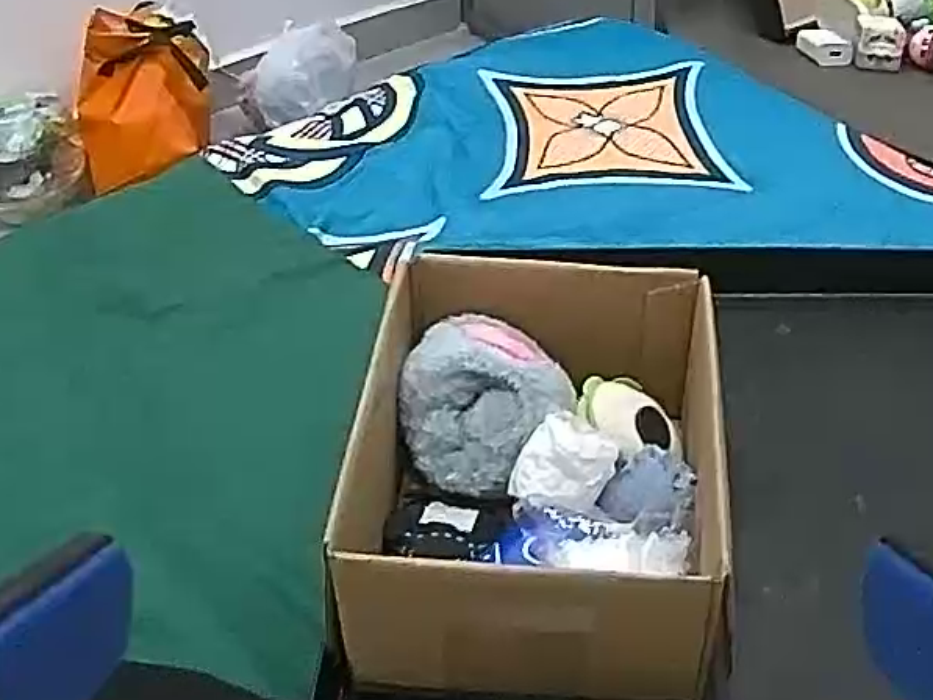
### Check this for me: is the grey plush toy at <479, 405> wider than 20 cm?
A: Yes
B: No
B: No

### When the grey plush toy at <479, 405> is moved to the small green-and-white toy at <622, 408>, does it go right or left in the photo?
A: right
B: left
A: right

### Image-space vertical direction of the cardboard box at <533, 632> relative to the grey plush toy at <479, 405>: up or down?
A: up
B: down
B: down

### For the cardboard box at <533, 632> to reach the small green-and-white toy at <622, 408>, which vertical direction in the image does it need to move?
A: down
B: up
B: up

